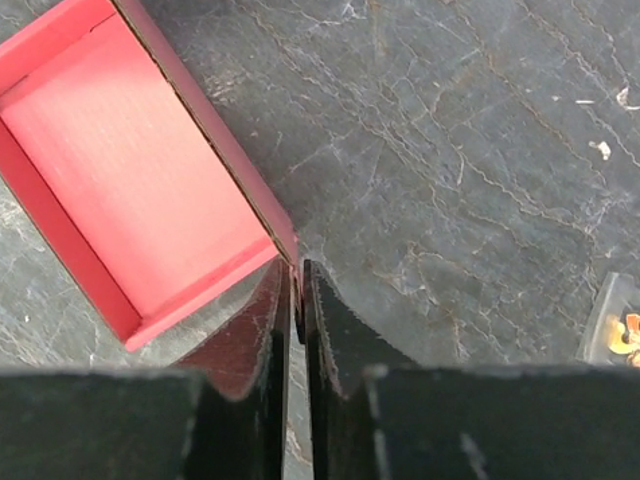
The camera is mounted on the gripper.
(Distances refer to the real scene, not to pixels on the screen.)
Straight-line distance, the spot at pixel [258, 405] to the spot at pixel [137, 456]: 0.043 m.
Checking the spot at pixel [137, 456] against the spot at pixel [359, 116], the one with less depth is the spot at pixel [137, 456].
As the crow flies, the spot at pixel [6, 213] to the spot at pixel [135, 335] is 0.082 m.
